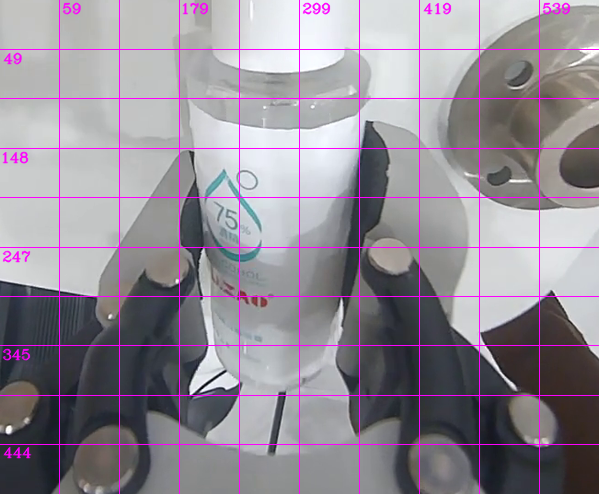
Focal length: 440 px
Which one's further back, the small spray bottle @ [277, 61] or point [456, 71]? point [456, 71]
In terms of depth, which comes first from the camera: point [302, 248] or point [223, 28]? point [223, 28]
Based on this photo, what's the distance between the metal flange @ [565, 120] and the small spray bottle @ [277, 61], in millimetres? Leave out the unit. 63
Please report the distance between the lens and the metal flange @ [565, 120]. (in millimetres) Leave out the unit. 91
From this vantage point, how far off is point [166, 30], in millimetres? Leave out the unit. 99
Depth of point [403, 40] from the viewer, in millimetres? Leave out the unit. 100
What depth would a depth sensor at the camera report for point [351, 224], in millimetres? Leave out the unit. 113
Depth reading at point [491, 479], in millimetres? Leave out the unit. 70
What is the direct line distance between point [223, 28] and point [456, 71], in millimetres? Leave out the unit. 60
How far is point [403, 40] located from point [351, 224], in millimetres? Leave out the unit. 47
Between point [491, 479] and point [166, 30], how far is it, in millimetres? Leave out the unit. 109
